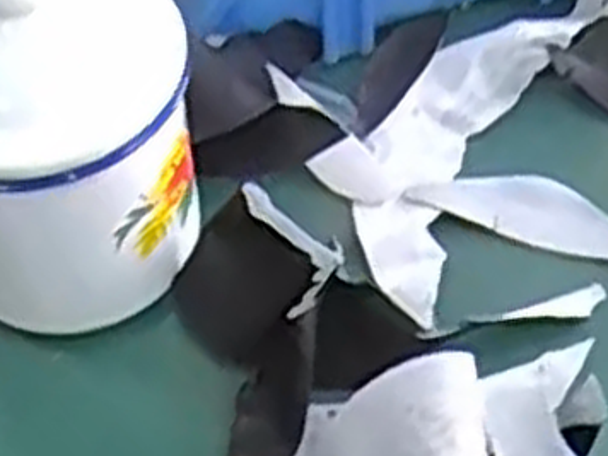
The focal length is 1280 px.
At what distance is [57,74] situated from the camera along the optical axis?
13.44 inches

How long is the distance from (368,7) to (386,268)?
106 millimetres

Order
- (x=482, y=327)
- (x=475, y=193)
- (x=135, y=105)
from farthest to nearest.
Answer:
(x=475, y=193) → (x=482, y=327) → (x=135, y=105)

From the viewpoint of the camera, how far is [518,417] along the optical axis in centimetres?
34.8

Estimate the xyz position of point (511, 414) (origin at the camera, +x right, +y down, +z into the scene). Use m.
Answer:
(0.056, 0.050, 0.348)

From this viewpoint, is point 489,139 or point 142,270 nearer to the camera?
point 142,270

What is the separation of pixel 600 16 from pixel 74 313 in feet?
0.715

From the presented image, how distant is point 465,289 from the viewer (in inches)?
15.59

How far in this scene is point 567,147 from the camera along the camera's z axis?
0.439 m

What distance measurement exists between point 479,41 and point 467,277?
0.107 metres

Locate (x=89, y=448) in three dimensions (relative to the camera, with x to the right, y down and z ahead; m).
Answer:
(-0.062, 0.063, 0.375)

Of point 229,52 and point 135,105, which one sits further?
point 229,52

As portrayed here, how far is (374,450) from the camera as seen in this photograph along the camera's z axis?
1.112ft

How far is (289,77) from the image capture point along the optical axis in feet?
1.441

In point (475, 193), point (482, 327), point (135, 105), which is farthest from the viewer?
point (475, 193)

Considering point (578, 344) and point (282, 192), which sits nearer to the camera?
point (578, 344)

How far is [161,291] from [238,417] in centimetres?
5.0

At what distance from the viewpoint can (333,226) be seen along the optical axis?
41.6cm

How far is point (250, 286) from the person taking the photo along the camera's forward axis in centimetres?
38.0

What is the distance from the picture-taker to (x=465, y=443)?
33.6 cm

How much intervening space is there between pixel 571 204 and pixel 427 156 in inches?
2.00

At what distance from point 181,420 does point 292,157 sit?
101 millimetres

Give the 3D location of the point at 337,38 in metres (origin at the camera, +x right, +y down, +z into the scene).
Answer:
(0.012, -0.069, 0.463)
